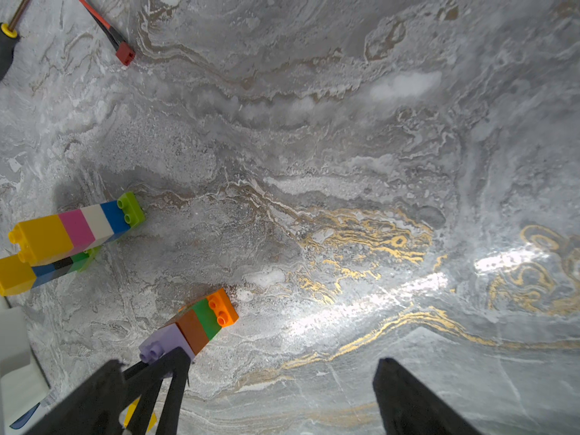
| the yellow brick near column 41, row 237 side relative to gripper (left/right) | left |
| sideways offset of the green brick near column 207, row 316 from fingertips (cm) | 4 left |
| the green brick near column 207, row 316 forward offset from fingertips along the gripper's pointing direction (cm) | 11 |
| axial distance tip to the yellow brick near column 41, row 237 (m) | 0.12 |
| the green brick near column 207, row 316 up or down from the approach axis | down |
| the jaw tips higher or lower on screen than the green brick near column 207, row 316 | lower |
